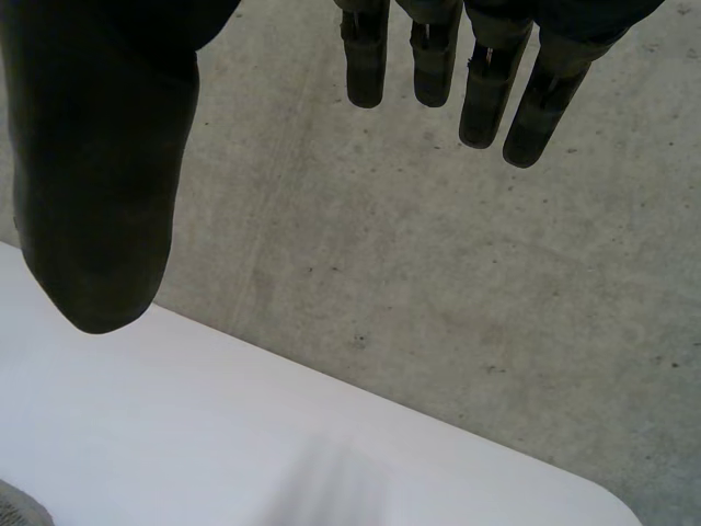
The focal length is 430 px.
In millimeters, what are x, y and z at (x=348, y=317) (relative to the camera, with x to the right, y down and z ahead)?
(4, 91, 683)

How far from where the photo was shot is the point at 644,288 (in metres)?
0.603

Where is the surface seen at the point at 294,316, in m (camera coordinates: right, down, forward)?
(-0.085, 0.092, 0.699)

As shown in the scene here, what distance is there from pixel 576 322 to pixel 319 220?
0.410 metres

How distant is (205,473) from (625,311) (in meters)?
0.587

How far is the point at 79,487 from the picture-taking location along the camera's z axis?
0.368m

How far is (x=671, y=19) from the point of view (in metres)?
0.560

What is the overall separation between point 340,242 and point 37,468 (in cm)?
44.7

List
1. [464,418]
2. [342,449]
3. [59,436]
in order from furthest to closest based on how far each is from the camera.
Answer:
[464,418] → [342,449] → [59,436]

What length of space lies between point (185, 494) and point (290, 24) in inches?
24.72

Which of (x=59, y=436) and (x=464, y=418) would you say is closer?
(x=59, y=436)

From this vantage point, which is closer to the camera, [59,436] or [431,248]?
[59,436]

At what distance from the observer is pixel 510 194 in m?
0.620

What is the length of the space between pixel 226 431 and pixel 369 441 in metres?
0.188

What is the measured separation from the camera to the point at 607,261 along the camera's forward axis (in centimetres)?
60.8

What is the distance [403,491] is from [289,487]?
13.2cm

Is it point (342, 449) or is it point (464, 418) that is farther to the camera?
point (464, 418)

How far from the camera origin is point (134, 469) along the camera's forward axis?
404mm

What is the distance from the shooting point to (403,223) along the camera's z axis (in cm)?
65.1

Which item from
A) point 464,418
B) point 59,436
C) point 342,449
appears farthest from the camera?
point 464,418

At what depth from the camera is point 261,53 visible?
25.97 inches

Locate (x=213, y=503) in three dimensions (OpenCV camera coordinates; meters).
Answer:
(-0.125, 0.228, 0.400)

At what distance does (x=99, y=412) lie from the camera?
454 millimetres
